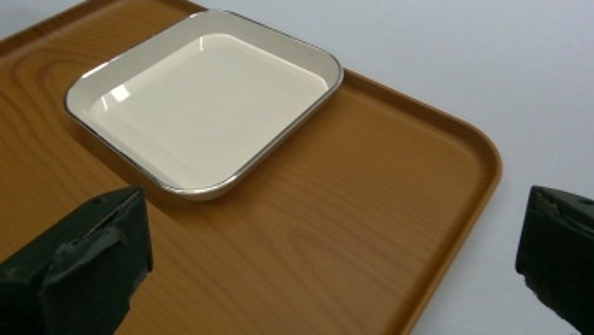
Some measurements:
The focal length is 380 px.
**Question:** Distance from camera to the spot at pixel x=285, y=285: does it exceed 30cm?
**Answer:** No

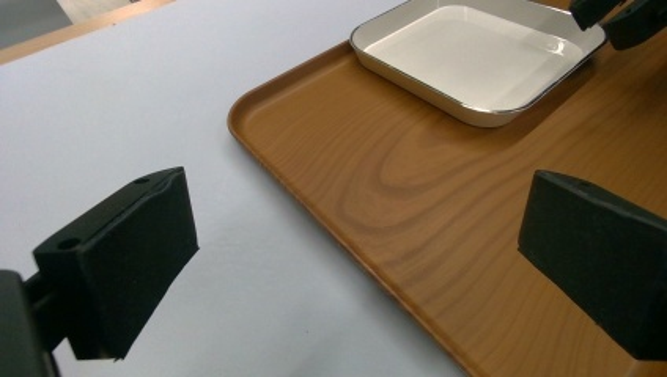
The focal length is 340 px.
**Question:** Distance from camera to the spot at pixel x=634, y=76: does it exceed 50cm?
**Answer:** No

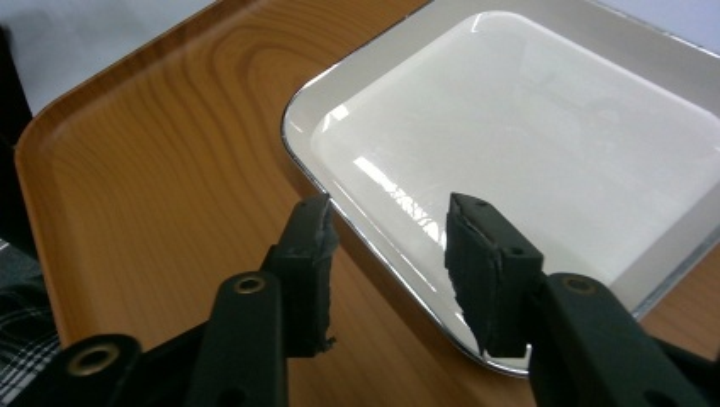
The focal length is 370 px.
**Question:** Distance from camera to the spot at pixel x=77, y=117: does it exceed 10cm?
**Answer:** Yes

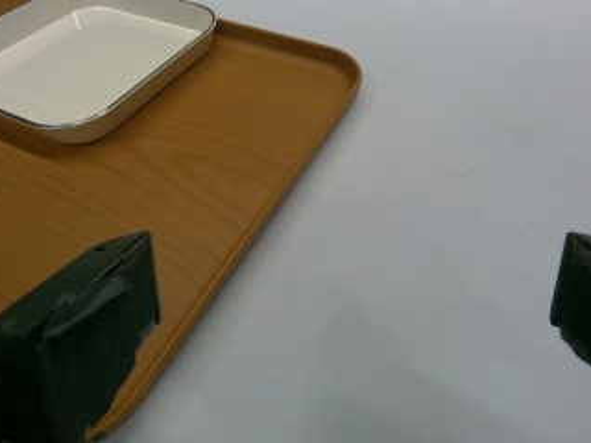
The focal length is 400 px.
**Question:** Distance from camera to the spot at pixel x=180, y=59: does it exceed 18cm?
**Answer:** Yes

